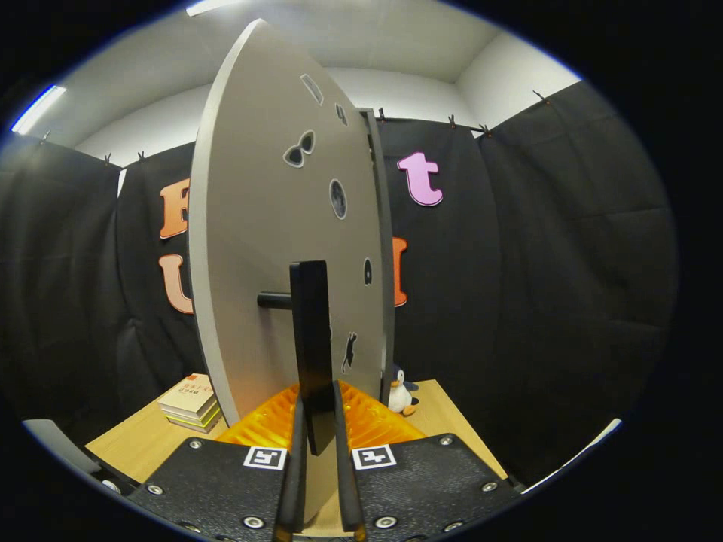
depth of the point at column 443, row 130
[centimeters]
87.1 centimeters
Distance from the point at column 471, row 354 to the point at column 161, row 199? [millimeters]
1446 millimeters
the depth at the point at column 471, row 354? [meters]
0.912 meters
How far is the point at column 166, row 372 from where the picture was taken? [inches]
27.6 inches
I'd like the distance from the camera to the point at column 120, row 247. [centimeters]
66.8 centimeters
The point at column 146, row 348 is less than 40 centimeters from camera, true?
No
